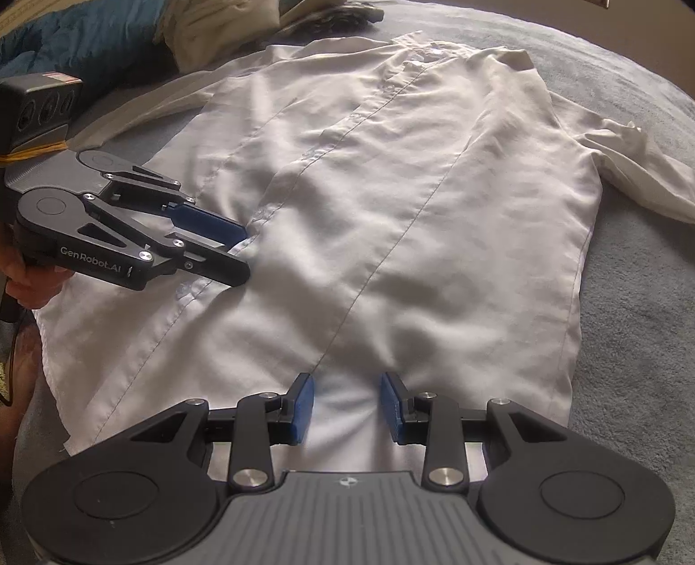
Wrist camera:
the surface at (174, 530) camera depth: 4 cm
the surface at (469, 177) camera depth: 22 cm
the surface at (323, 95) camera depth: 32 cm
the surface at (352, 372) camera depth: 16 cm
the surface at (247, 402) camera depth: 9 cm
